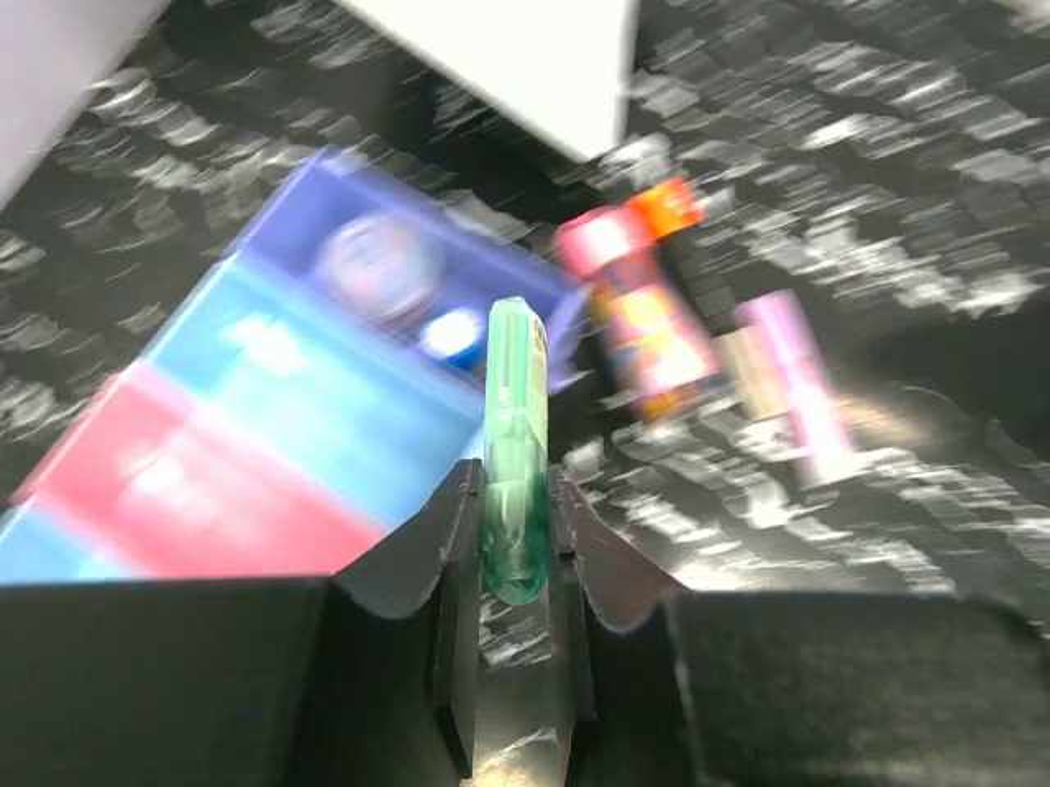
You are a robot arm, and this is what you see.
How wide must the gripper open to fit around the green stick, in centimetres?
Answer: 1.4 cm
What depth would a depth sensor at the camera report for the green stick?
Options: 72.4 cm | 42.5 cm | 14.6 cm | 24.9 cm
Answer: 14.6 cm
